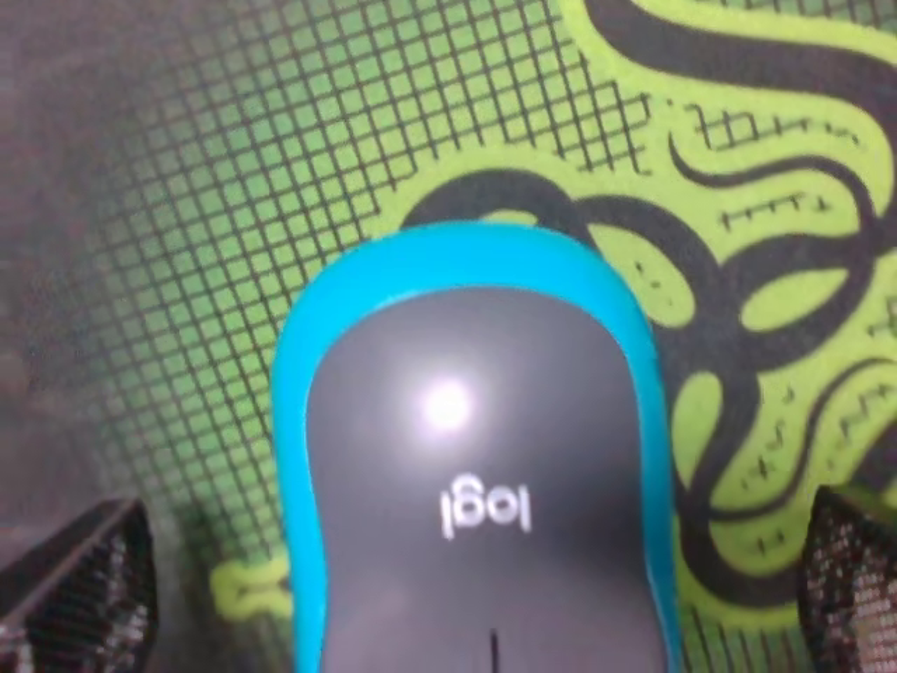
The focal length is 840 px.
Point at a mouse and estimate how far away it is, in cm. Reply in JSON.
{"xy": [468, 410], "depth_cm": 10.5}
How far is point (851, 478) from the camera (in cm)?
14.6
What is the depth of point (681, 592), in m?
0.148
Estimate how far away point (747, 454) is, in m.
0.143
